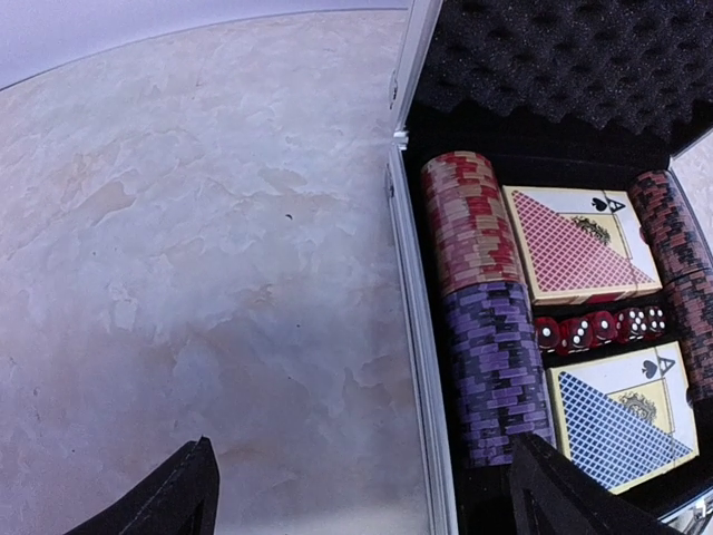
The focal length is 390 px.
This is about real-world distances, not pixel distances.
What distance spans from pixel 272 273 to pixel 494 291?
0.105 metres

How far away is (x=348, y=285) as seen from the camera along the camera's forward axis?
0.192m

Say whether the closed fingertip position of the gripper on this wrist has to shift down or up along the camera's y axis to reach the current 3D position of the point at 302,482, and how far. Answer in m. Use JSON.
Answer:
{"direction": "down", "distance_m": 0.040}

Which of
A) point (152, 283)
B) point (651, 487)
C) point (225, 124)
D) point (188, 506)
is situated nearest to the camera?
point (188, 506)

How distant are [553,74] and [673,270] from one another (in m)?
0.127

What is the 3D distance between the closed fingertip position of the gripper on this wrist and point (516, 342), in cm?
7.6

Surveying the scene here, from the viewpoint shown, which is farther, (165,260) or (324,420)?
(165,260)

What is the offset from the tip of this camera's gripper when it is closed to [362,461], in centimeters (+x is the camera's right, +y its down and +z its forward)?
(0.1, 3.2, 6.1)

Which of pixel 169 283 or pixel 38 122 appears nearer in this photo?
pixel 169 283

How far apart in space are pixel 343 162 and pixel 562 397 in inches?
6.73

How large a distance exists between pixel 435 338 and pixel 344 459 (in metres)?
0.065

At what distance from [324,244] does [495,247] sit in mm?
87

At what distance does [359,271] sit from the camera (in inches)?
7.70

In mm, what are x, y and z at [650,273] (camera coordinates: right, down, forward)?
(162, 3, 177)

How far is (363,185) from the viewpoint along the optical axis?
219mm

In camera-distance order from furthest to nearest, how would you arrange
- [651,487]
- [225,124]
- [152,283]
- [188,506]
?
[225,124], [152,283], [651,487], [188,506]

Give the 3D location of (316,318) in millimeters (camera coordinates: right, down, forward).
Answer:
(-19, 23, 183)

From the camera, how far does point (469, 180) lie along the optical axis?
17.0 cm

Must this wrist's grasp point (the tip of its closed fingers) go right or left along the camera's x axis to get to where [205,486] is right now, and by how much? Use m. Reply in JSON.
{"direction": "left", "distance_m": 0.041}

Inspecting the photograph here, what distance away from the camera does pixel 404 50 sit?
0.144 metres

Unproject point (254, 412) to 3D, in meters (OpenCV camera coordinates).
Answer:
(-0.045, 0.064, 0.162)

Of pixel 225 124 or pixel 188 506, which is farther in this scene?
pixel 225 124

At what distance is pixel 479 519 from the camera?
127 millimetres

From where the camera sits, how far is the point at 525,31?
0.134 meters

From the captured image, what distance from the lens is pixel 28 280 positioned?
0.179 meters

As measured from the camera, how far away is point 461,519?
0.121 m

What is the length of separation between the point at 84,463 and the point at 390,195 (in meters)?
0.214
